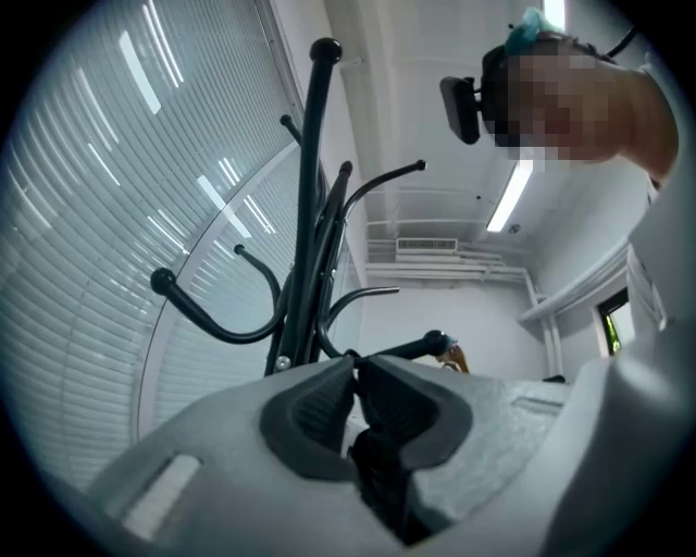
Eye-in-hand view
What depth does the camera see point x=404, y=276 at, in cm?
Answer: About 305.2 cm
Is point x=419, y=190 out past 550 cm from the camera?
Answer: No
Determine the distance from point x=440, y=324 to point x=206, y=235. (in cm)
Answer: About 320.5 cm
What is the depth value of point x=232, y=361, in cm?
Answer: About 48.2 cm
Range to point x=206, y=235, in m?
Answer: About 0.409 m
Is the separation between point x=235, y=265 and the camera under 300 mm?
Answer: No
